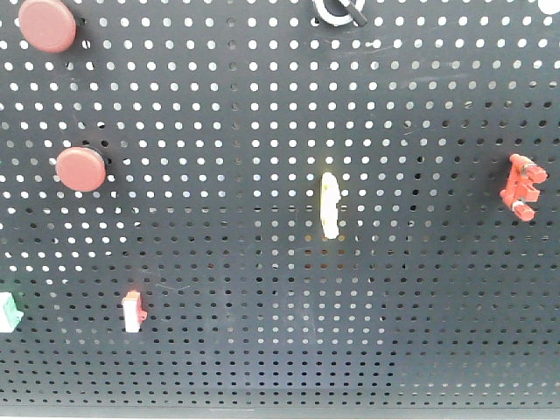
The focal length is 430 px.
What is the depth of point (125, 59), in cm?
33.6
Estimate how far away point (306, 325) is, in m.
0.451
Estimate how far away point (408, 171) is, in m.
0.378
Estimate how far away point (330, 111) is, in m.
0.352
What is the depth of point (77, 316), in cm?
44.8
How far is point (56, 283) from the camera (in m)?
0.429
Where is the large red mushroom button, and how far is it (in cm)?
(49, 25), 30.2 cm
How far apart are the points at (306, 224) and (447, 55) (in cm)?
18.3
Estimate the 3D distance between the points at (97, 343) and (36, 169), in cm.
20.2
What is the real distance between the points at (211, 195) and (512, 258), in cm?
29.4
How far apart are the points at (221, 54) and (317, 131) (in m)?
0.098
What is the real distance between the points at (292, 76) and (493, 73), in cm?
15.9
